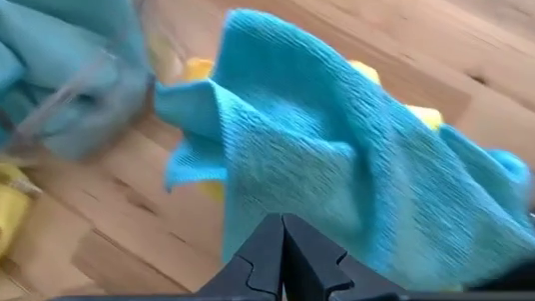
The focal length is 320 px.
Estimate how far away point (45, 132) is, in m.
0.255
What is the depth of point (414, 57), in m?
0.258
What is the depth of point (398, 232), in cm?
18.1
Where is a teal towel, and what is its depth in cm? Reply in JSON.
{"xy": [319, 151], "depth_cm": 17.2}
